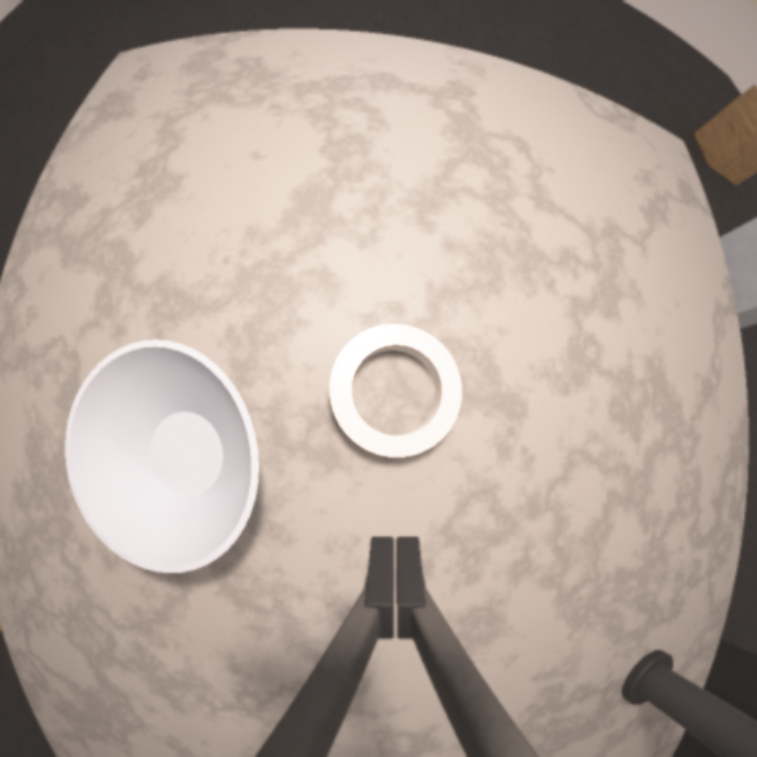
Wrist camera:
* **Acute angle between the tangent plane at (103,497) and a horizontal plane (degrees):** 60°
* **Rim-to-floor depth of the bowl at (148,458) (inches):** 2.7 inches
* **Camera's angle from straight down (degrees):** 10°
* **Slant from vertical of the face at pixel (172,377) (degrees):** 33°
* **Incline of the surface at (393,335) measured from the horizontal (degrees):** 2°
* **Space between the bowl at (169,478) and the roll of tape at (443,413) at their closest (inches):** 2.8 inches
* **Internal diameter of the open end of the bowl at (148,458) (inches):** 6.2 inches
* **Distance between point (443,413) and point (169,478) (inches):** 9.8 inches
